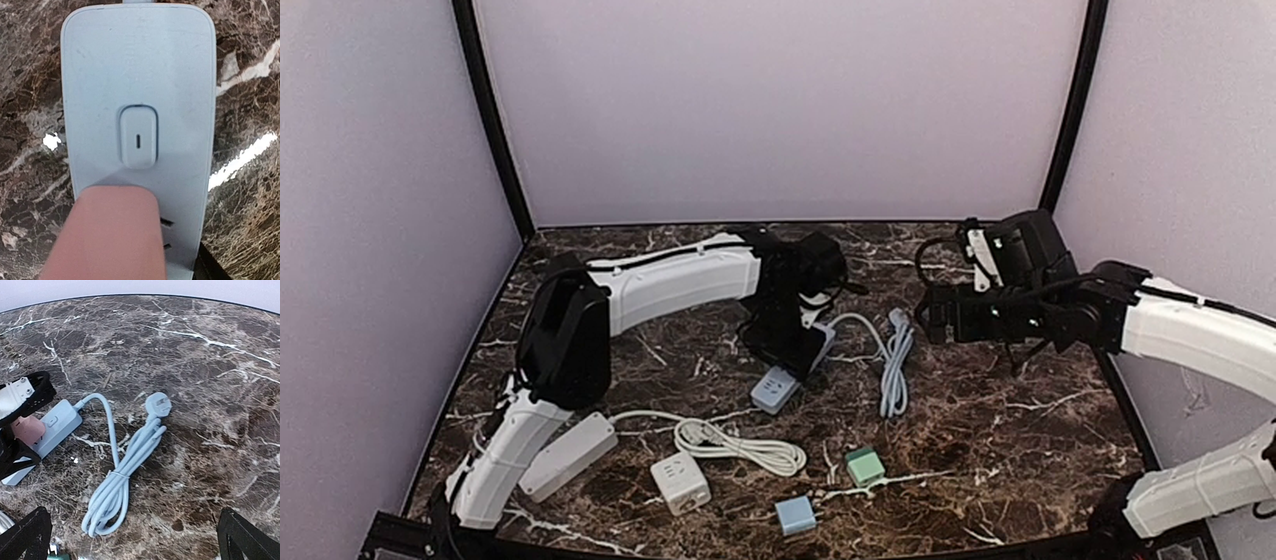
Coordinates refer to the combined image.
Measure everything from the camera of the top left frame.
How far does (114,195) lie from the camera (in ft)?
0.202

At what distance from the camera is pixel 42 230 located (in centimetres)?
10.7

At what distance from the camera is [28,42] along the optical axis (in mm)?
81

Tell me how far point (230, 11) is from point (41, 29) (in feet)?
0.276

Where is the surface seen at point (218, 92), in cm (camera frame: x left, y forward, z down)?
(-3.4, 8.9, -2.1)

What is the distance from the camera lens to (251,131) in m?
0.093

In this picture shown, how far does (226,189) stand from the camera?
0.101 meters

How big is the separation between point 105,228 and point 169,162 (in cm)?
2.7

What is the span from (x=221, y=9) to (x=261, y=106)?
0.048 m

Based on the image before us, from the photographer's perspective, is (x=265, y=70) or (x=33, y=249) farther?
(x=33, y=249)

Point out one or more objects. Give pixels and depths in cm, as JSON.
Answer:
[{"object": "blue power strip", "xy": [138, 67], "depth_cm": 5.5}, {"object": "switch", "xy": [138, 137], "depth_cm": 6.0}]

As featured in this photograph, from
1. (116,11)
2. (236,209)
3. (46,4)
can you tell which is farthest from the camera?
(236,209)

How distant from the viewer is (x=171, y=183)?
6.5 cm

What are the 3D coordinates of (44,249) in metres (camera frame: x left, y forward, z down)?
(0.057, 0.111, 0.066)

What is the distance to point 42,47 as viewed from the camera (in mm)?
82

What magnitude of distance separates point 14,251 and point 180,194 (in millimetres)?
119

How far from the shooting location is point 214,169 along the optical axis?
98 mm

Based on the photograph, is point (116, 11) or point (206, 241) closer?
point (116, 11)
